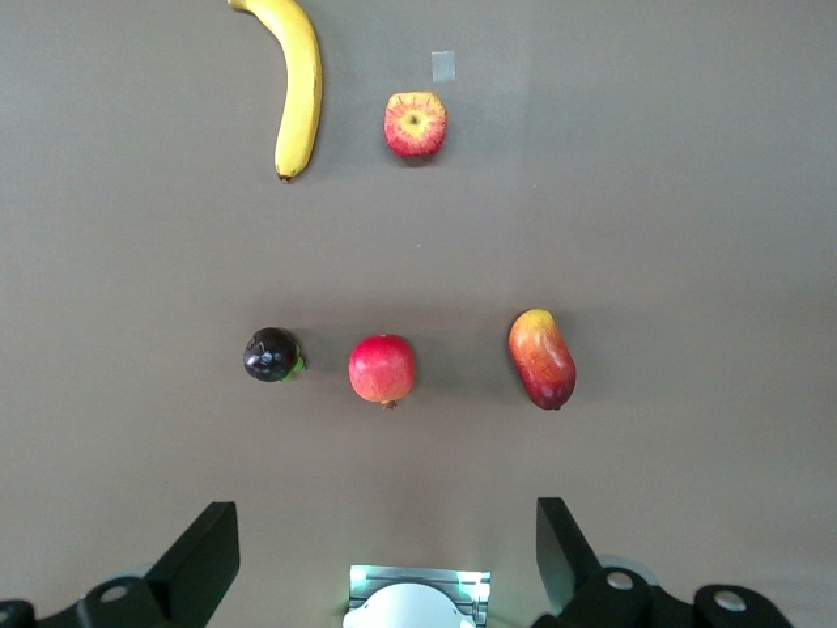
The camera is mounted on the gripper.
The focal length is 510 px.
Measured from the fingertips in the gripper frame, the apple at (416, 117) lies 0.4 cm to the right, 23.2 cm up and 35.7 cm forward.
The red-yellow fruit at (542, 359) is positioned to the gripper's right.
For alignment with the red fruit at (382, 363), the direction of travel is left.
